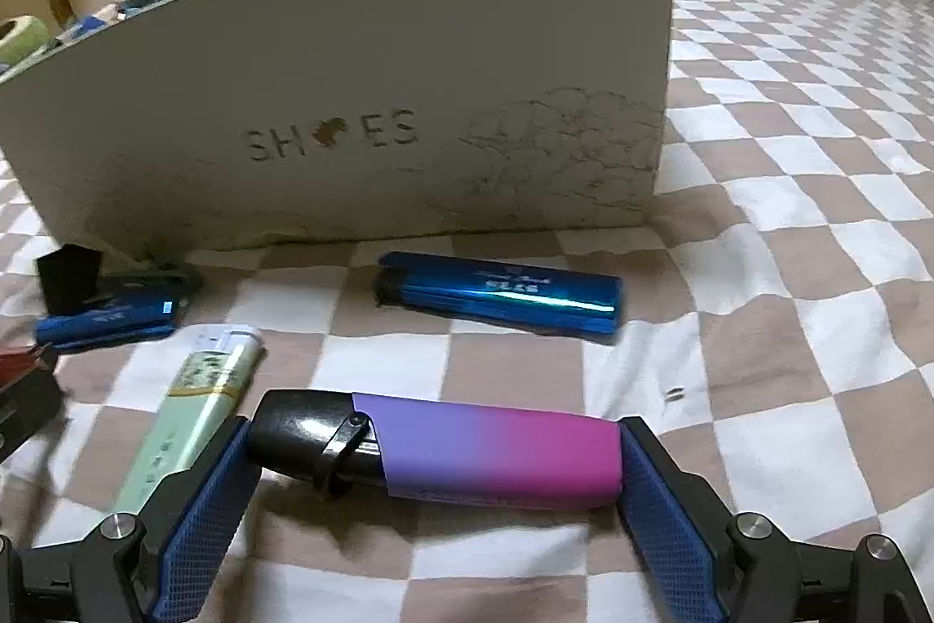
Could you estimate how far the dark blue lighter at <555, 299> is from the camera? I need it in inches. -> About 5.8 in.
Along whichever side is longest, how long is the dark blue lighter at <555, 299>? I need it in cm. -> 7.8 cm.
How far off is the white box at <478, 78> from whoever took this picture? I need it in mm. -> 151 mm.
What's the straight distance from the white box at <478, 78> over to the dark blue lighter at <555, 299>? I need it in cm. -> I'd say 7.4 cm.
